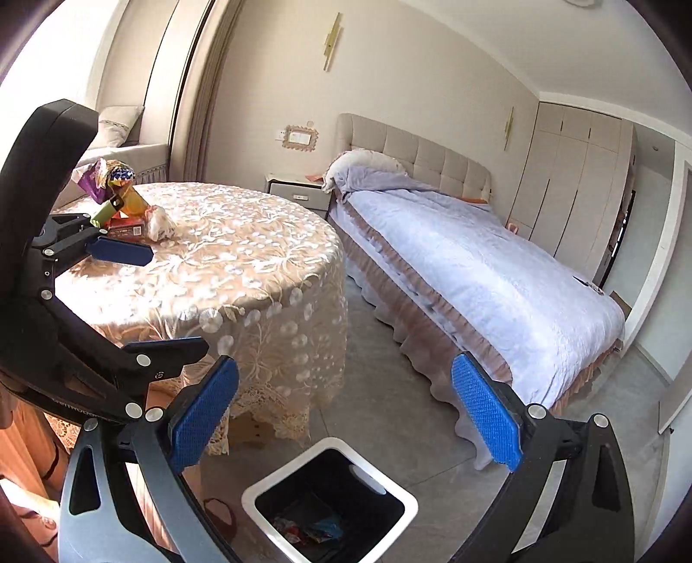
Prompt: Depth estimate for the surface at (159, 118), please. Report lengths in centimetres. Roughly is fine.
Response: 111 centimetres from the camera.

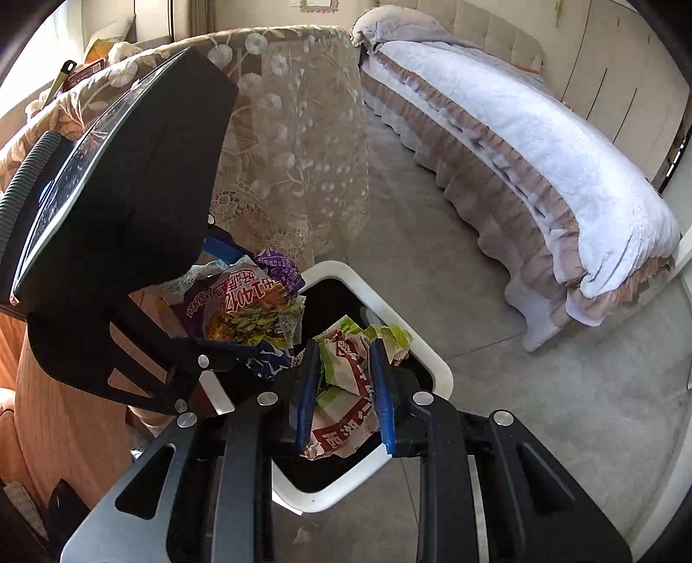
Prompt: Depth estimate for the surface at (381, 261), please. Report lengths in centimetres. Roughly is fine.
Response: 69 centimetres from the camera.

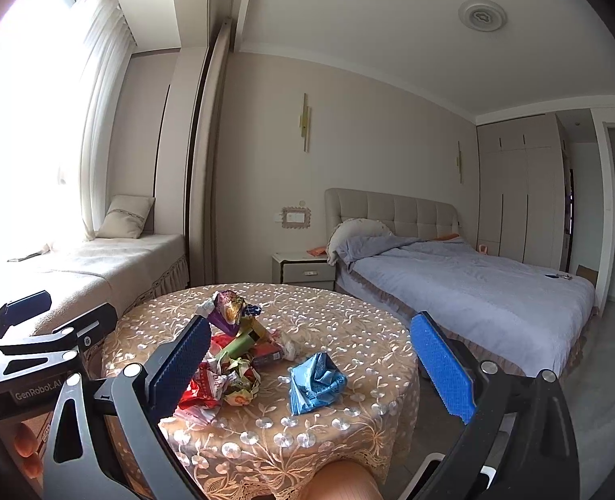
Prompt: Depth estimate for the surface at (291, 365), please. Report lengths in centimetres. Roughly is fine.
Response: 43 centimetres from the camera.

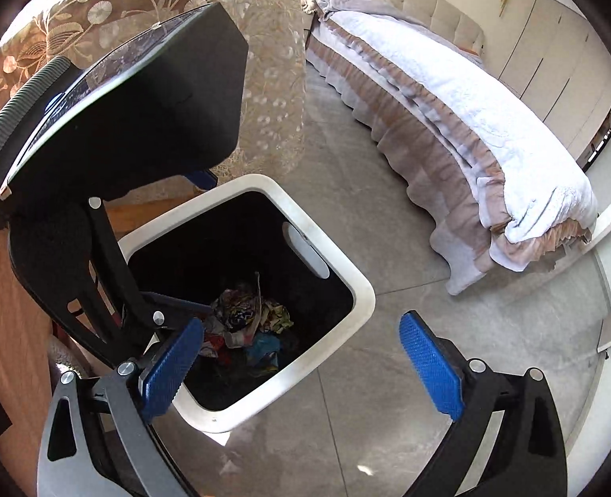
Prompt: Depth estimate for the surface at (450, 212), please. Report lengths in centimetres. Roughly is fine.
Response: 55 centimetres from the camera.

